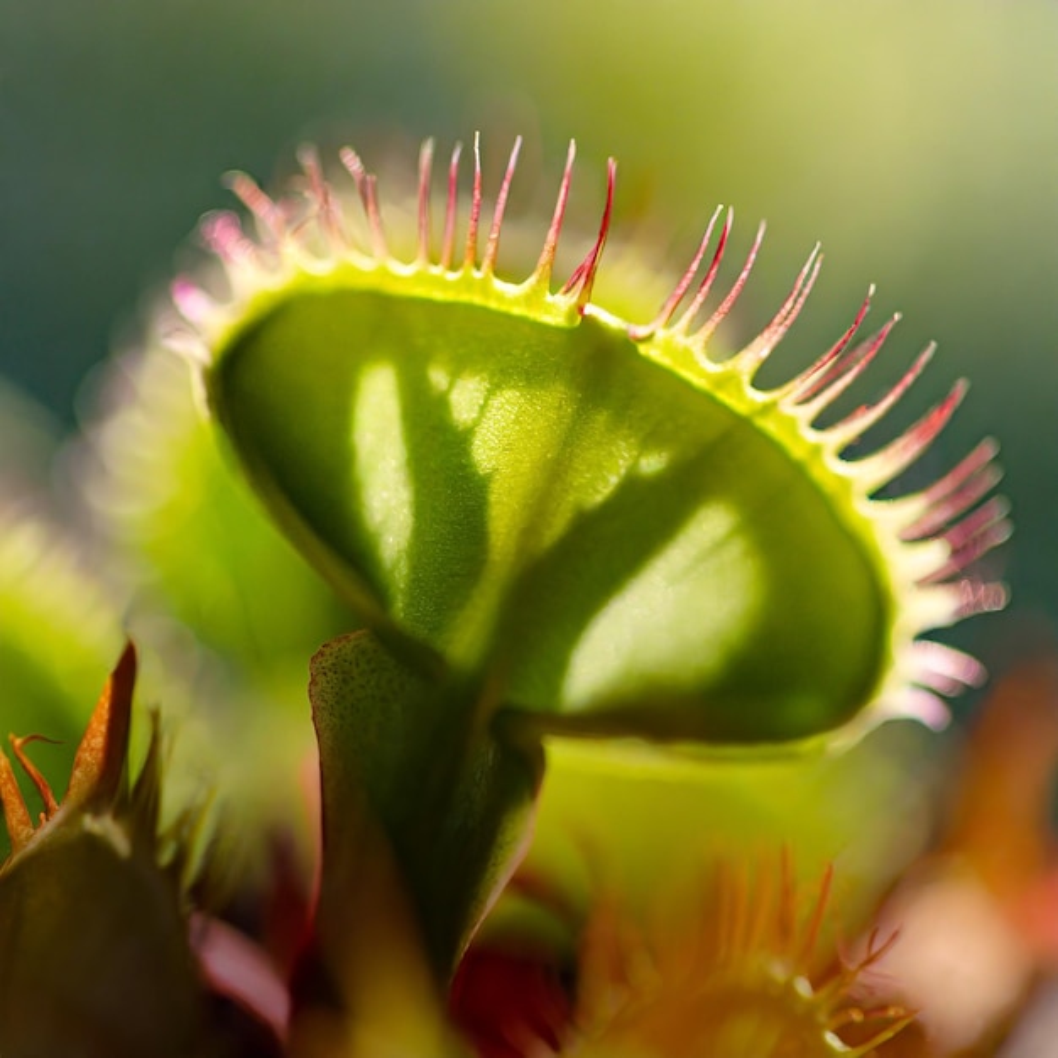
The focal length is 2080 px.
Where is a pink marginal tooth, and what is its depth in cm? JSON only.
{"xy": [595, 250], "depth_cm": 6.0}
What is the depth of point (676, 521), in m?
0.065
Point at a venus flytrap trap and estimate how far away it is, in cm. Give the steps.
Location: (556, 521)
Edges: (171, 332), (955, 690)
Size in the image = sqrt((955 - 171)^2 + (690 - 332)^2) = 862 px
Real size ≈ 2.7 cm
Depth = focal length * real size / size in the image = 2080 * 2.7 / 862 = 6.5 cm
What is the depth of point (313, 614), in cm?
8.3
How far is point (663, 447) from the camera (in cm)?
6.3
